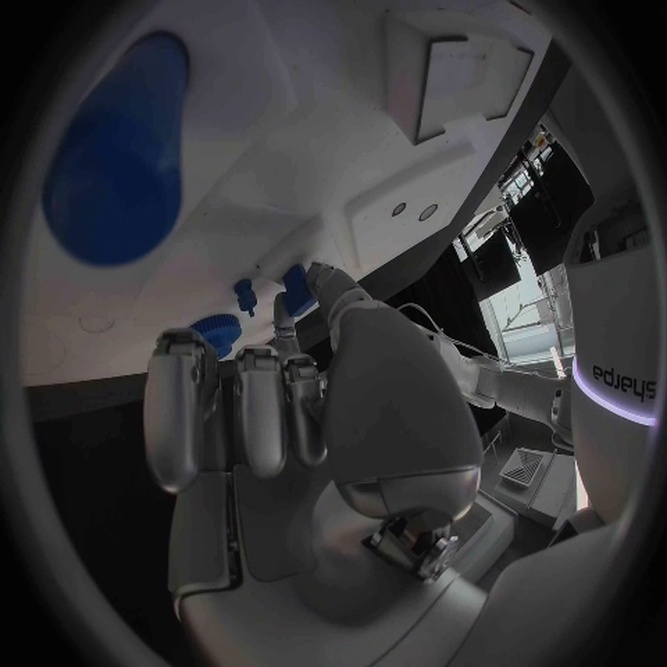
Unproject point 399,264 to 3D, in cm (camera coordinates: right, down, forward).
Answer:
(13.0, -9.9, 31.9)

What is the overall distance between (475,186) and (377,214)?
17.6 cm

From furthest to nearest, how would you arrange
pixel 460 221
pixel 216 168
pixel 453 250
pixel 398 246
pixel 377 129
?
pixel 453 250
pixel 460 221
pixel 398 246
pixel 377 129
pixel 216 168

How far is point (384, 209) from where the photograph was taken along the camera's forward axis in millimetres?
120

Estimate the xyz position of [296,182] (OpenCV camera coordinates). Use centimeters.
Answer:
(-1.5, -5.7, 7.7)

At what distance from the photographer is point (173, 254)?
0.067m

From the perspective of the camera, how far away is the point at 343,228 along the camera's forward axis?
12.7 centimetres

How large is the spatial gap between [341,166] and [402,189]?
0.053m

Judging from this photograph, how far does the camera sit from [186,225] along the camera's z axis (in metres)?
0.061

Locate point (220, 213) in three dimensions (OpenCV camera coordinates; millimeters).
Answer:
(-48, -42, 68)

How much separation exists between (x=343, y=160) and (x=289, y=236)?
0.162 ft

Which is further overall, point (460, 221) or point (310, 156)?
point (460, 221)

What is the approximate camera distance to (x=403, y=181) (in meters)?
0.103

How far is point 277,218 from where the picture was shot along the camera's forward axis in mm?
92

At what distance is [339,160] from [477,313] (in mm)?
1570

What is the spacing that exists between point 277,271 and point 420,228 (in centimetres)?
16.5

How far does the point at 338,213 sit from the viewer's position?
11.1cm

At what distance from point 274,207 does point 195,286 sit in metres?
0.064

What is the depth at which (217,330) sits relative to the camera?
5.48 inches

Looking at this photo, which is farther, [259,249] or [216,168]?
[259,249]

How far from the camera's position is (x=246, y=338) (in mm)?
230

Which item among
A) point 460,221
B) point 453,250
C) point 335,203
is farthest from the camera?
point 453,250

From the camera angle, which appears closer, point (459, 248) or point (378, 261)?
point (378, 261)
